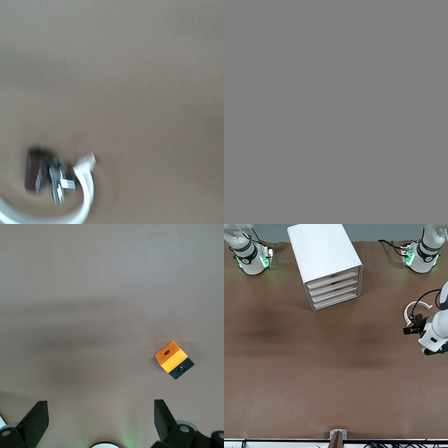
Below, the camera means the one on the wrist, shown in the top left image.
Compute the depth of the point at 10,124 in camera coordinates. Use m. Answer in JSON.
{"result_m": 0.441}

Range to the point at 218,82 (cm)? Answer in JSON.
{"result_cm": 37.3}

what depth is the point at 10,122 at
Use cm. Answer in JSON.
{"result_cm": 44.0}

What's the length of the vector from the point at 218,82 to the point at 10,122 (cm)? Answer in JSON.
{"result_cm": 27.4}

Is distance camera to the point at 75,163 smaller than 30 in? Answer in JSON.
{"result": true}

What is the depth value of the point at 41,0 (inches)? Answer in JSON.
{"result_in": 14.6}

